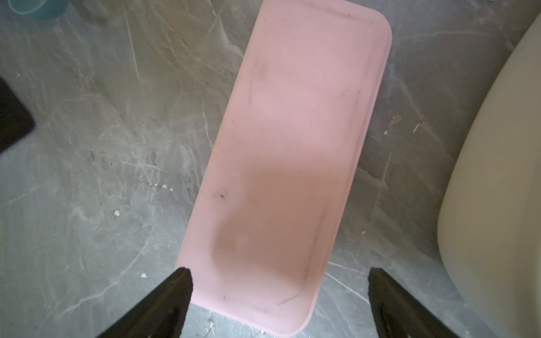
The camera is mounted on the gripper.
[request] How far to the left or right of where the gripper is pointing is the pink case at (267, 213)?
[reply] 0.5 cm to the left
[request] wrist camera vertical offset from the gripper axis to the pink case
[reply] 1.3 cm up
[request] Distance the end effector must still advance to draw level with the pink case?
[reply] 3.2 cm
